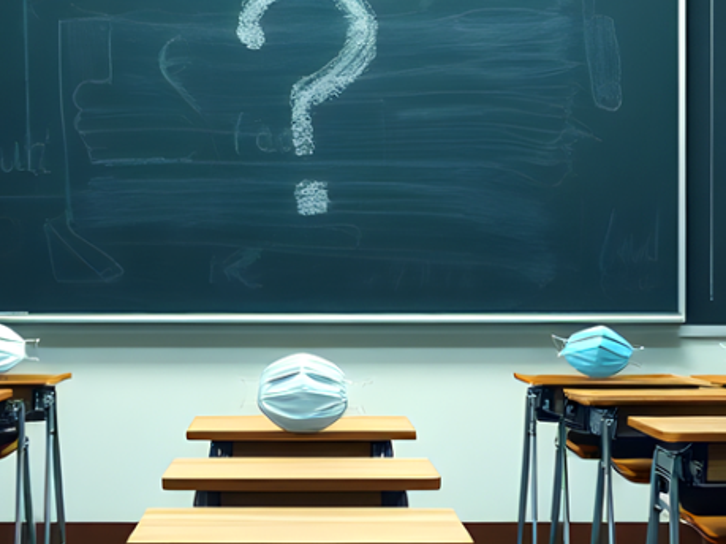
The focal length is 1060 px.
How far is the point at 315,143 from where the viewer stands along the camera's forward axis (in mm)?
4533

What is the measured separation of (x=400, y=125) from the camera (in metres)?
4.56

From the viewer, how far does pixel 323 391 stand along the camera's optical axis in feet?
8.73

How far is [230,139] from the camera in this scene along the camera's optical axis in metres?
4.50

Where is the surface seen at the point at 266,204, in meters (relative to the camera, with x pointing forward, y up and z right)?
(4.51, 0.29, -0.42)

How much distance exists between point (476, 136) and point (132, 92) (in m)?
1.48

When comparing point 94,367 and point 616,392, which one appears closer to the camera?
point 616,392

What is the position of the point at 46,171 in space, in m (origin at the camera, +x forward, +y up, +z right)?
(4.44, 0.43, -1.35)

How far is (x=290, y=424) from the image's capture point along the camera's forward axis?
2.66 m

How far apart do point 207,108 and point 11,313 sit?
1213 mm

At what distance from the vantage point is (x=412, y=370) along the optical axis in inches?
180

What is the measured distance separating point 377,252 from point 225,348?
77 cm

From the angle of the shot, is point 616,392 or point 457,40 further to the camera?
point 457,40

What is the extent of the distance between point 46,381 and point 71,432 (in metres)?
0.72

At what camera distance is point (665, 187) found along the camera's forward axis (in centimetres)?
460

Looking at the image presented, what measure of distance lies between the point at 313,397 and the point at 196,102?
2195 millimetres

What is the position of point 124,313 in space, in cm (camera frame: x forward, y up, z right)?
(446, -18, -102)

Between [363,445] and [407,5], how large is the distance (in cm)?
244

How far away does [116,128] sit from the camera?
446 cm

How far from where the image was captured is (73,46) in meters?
4.46

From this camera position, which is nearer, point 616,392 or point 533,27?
point 616,392
